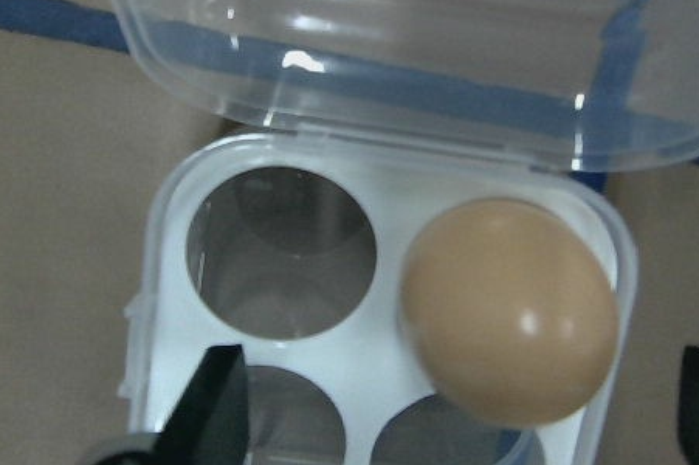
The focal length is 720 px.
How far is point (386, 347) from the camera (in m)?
0.162
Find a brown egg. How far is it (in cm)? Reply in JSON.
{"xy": [510, 313], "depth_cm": 13.0}
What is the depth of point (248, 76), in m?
0.177
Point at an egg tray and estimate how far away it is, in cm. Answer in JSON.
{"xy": [358, 365], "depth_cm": 16.3}
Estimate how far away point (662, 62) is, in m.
0.182
